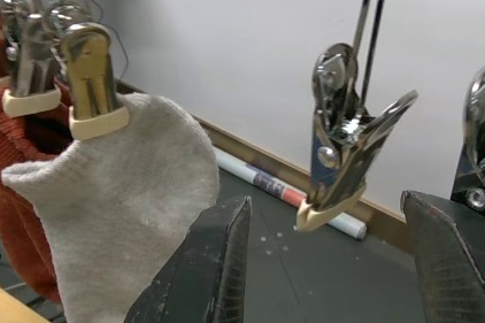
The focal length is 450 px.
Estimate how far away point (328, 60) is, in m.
0.16
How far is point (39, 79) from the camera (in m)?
0.20
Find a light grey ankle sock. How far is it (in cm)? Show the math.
Pixel: (118, 199)
Opposite edges: (54, 266), (216, 165)
Apparent size = sqrt((216 - 54)**2 + (266 - 165)**2) = 191 px
Real size ~ 9.5 cm
Distance from the camera = focal length * real size / apparent size = 450 * 9.5 / 191 = 22.4 cm
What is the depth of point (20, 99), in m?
0.20
